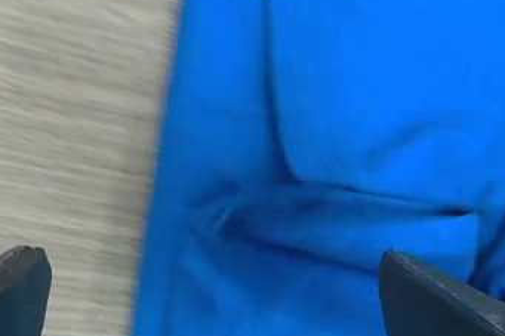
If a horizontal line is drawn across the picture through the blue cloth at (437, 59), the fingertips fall below it.
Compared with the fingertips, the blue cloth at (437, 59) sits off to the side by 8.9 cm to the right.
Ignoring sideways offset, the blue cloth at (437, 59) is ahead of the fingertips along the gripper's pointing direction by 10.9 cm.
